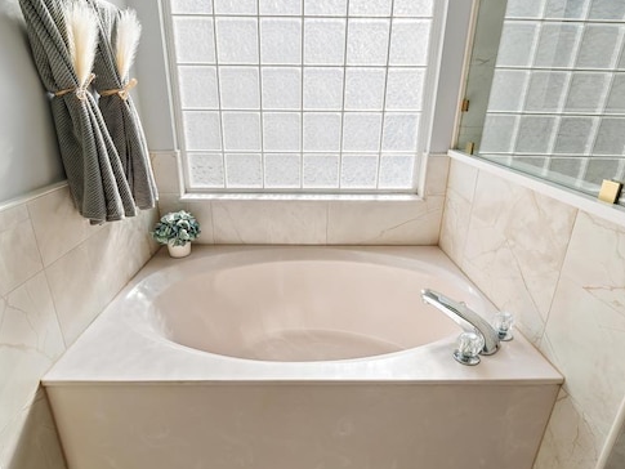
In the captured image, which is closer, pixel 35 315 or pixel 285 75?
pixel 35 315

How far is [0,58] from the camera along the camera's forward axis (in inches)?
34.6

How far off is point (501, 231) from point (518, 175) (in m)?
0.22

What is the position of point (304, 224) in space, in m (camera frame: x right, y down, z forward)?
(-0.04, -0.05, 1.87)

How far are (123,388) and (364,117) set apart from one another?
148 cm

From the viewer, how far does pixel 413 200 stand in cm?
186

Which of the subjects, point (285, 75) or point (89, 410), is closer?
point (89, 410)

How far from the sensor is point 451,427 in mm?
1088

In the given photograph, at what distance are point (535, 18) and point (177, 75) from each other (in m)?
1.48

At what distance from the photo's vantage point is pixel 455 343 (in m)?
1.17

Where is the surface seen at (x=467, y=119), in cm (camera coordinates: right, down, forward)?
(70, -52, 172)

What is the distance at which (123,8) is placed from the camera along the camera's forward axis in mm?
1488

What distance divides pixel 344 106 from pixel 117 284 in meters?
1.26

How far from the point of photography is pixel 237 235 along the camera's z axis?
1.89m

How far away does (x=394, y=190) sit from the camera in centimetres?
191

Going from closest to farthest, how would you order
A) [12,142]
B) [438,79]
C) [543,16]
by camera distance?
[12,142]
[543,16]
[438,79]

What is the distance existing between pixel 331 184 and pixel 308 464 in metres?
1.24

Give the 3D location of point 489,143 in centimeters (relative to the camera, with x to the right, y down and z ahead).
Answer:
(74, -38, 158)

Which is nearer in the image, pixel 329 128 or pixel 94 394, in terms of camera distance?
pixel 94 394

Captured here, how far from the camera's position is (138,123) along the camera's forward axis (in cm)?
130

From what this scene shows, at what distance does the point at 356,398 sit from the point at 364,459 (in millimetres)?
241

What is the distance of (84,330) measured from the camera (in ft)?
3.93

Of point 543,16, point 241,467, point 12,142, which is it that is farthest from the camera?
point 543,16
